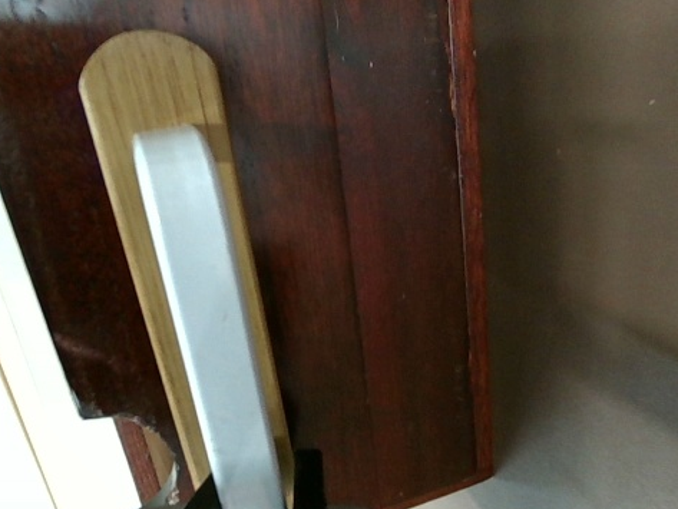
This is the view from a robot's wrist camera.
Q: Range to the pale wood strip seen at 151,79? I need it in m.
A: 0.120m
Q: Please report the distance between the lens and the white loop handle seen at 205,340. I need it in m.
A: 0.113m
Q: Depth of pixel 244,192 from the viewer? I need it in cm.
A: 17.9cm
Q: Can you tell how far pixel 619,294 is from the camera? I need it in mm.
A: 220mm
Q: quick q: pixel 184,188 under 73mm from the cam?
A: No
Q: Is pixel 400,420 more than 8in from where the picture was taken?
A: Yes
